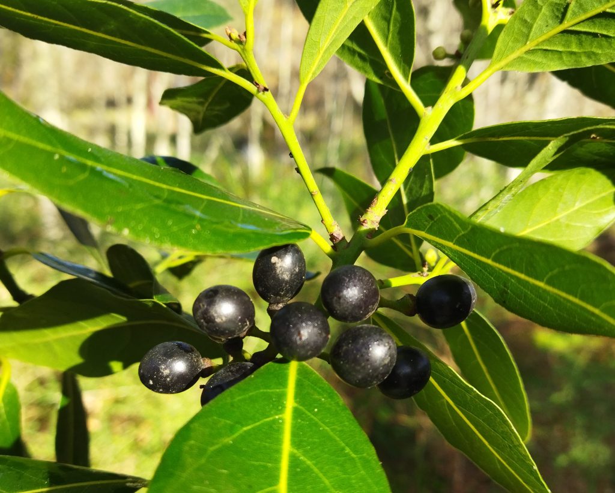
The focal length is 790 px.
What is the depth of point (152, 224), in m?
0.12
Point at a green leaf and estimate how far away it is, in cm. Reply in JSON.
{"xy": [490, 367], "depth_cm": 19.1}
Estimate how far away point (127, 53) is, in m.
0.15
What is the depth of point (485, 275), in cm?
13.2
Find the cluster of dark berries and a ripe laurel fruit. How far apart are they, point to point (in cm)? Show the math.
Cluster of dark berries: pixel (306, 328), depth ≈ 13.1 cm
Ripe laurel fruit: pixel (363, 355), depth ≈ 13.3 cm
Offset in the image plane ≈ 1.1 cm
Depth offset = 13.3 - 13.1 = 0.2 cm
Distance = √(offset in the image plane² + depth offset²) = √(1.1² + 0.2²) = 1.1 cm
